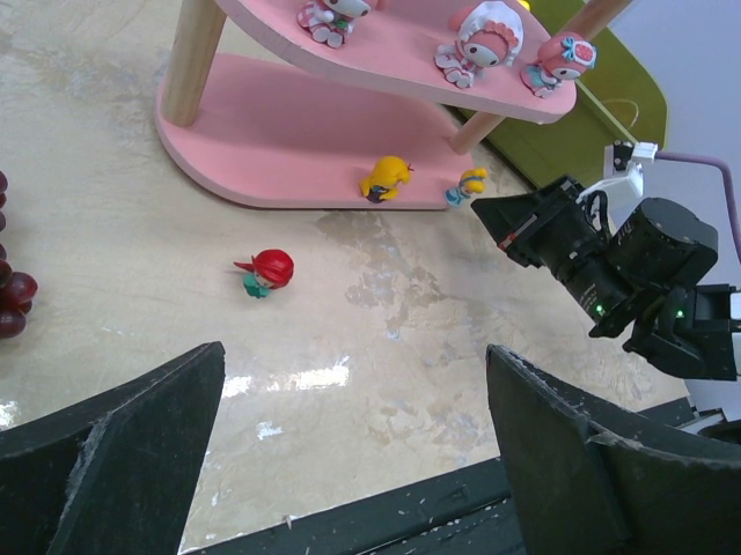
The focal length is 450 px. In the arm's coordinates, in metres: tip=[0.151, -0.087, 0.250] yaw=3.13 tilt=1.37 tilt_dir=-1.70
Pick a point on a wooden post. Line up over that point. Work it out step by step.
Wooden post: pixel (193, 75)
Spot straight below the gripper: (203, 451)
Error right in the picture ~ -0.073 m
Error up in the picture ~ 0.262 m
Picture right, in the arm's axes = (cos(yaw), sin(yaw)) = (cos(3.13), sin(3.13)) = (-1.000, 0.012)
Picture up, in the arm's axes = (-sin(yaw), cos(yaw)) = (-0.012, -1.000)
Move = error right * picture right + error up * picture up = -0.073 * (-1.000, 0.012) + 0.262 * (-0.012, -1.000) = (0.070, -0.263) m
New position = tip + move = (0.151, -0.087) + (0.070, -0.263) = (0.221, -0.350) m
Distance to move = sqrt(0.070**2 + (-0.263)**2) = 0.272 m
Lined up before moving (within 0.02 m)? 0.272 >= 0.02, so no
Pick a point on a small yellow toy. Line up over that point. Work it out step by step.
Small yellow toy: pixel (471, 184)
Spot straight below the gripper: (203, 451)
Error right in the picture ~ 0.234 m
Error up in the picture ~ 0.300 m
Picture right, in the arm's axes = (cos(yaw), sin(yaw)) = (cos(3.13), sin(3.13)) = (-1.000, 0.012)
Picture up, in the arm's axes = (-sin(yaw), cos(yaw)) = (-0.012, -1.000)
Move = error right * picture right + error up * picture up = 0.234 * (-1.000, 0.012) + 0.300 * (-0.012, -1.000) = (-0.238, -0.297) m
New position = tip + move = (0.151, -0.087) + (-0.238, -0.297) = (-0.087, -0.384) m
Distance to move = sqrt((-0.238)**2 + (-0.297)**2) = 0.381 m
Lined up before moving (within 0.02 m)? 0.381 >= 0.02, so no
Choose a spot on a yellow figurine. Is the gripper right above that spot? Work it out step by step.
Yellow figurine: pixel (379, 187)
Spot straight below the gripper: (203, 451)
Error right in the picture ~ 0.120 m
Error up in the picture ~ 0.260 m
Picture right, in the arm's axes = (cos(yaw), sin(yaw)) = (cos(3.13), sin(3.13)) = (-1.000, 0.012)
Picture up, in the arm's axes = (-sin(yaw), cos(yaw)) = (-0.012, -1.000)
Move = error right * picture right + error up * picture up = 0.120 * (-1.000, 0.012) + 0.260 * (-0.012, -1.000) = (-0.123, -0.259) m
New position = tip + move = (0.151, -0.087) + (-0.123, -0.259) = (0.028, -0.346) m
Distance to move = sqrt((-0.123)**2 + (-0.259)**2) = 0.287 m
Lined up (within 0.02 m)? 0.287 >= 0.02, so no
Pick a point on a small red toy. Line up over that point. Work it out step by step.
Small red toy: pixel (271, 268)
Spot straight below the gripper: (203, 451)
Error right in the picture ~ 0.019 m
Error up in the picture ~ 0.136 m
Picture right, in the arm's axes = (cos(yaw), sin(yaw)) = (cos(3.13), sin(3.13)) = (-1.000, 0.012)
Picture up, in the arm's axes = (-sin(yaw), cos(yaw)) = (-0.012, -1.000)
Move = error right * picture right + error up * picture up = 0.019 * (-1.000, 0.012) + 0.136 * (-0.012, -1.000) = (-0.021, -0.136) m
New position = tip + move = (0.151, -0.087) + (-0.021, -0.136) = (0.130, -0.223) m
Distance to move = sqrt((-0.021)**2 + (-0.136)**2) = 0.138 m
Lined up before moving (within 0.02 m)? 0.138 >= 0.02, so no
